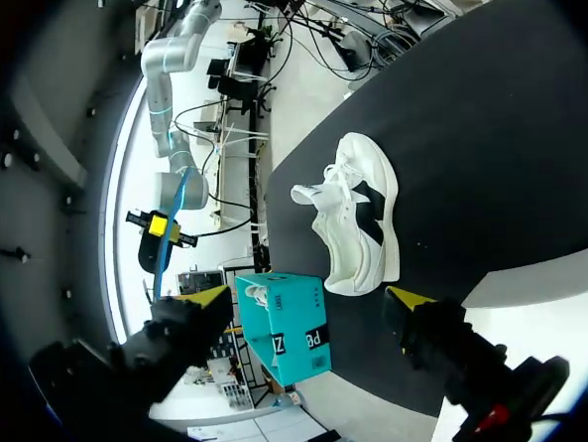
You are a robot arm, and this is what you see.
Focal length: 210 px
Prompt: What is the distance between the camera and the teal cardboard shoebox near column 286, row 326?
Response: 46.2 cm

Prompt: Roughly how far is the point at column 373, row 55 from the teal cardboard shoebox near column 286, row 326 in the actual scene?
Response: 128.8 cm

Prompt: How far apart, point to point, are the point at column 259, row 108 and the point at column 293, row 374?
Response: 404.4 cm

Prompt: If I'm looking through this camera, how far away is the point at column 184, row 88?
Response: 321.5 cm

